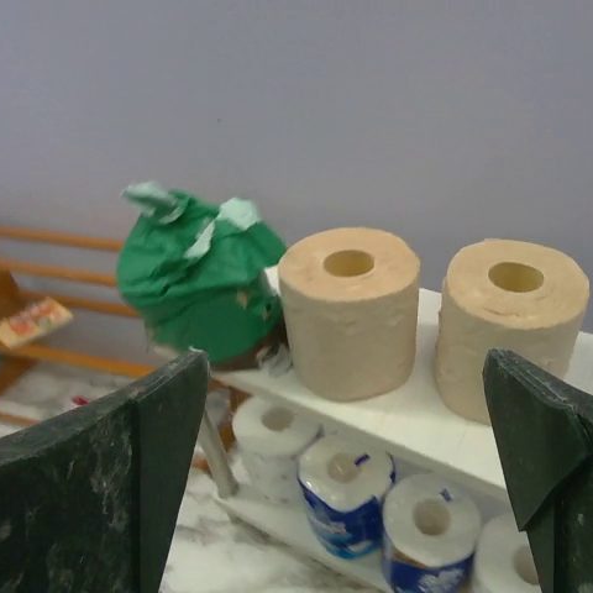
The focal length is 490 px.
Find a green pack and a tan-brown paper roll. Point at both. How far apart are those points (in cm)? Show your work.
Green pack: at (194, 258), depth ≈ 35.7 cm
Tan-brown paper roll: at (347, 278), depth ≈ 36.5 cm
Difference across the image ≈ 11.3 cm
Depth difference = 36.5 - 35.7 = 0.8 cm
Distance = √(difference across the image² + depth difference²) = √(11.3² + 0.8²) = 11.3 cm
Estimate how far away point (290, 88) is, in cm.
54.4
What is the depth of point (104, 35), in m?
0.57
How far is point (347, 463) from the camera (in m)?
0.56
